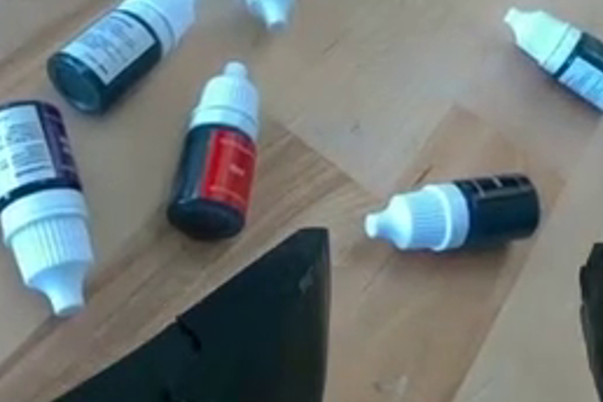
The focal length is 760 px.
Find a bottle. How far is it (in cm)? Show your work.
Position in the image: (111, 57)
Edges: (108, 14), (151, 69)
Size in pixels = √((151 - 108)² + (69 - 14)²) = 70 px
Real size ≈ 1.8 cm
Distance from the camera = focal length × real size / size in pixels = 760 × 1.8 / 70 = 19.5 cm
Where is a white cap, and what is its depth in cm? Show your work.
Position in the image: (421, 223)
Edges: (365, 218), (468, 218)
Size in pixels = 468 - 365 = 103 px
Real size ≈ 2.8 cm
Distance from the camera = focal length × real size / size in pixels = 760 × 2.8 / 103 = 20.7 cm
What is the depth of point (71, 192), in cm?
17.1
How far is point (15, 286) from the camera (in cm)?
17.1
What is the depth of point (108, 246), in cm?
18.4
